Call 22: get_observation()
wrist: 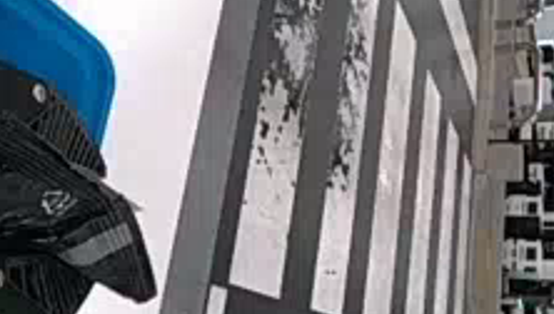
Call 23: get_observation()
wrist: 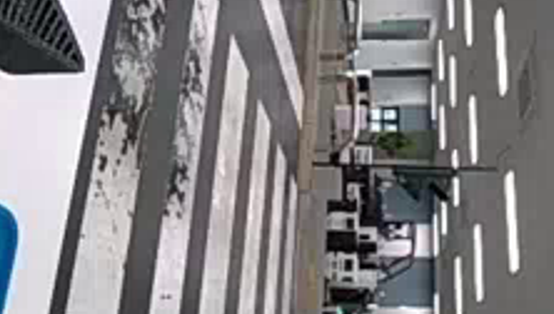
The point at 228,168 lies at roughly 12.9 feet from the camera.
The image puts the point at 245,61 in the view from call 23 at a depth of 14.5 feet.
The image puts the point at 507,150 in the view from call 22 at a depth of 22.0 feet.
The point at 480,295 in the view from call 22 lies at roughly 21.6 feet from the camera.
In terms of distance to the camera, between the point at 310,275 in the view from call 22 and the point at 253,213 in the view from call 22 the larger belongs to the point at 310,275 in the view from call 22.
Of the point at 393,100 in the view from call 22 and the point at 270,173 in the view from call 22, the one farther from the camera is the point at 393,100 in the view from call 22.
